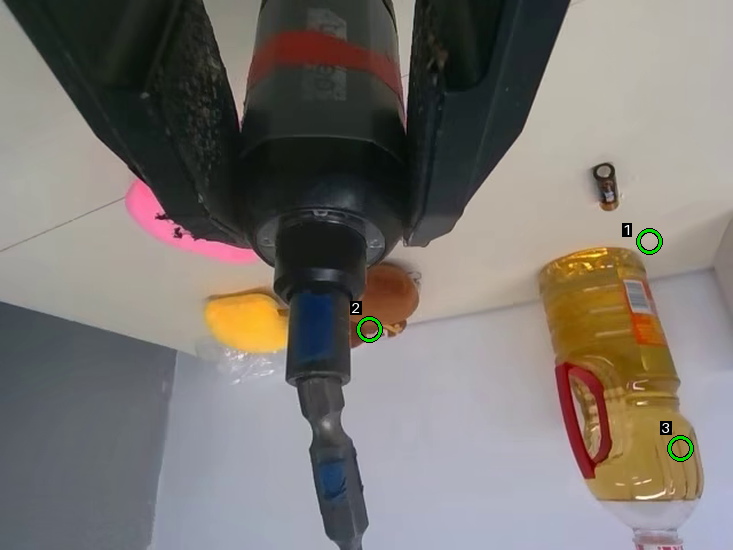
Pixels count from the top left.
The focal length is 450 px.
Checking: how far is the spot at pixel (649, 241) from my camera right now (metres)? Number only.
0.419
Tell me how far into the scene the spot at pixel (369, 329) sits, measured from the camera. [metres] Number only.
0.512
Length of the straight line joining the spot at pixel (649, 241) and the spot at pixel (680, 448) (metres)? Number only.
0.183
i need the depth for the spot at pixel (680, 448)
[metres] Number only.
0.351
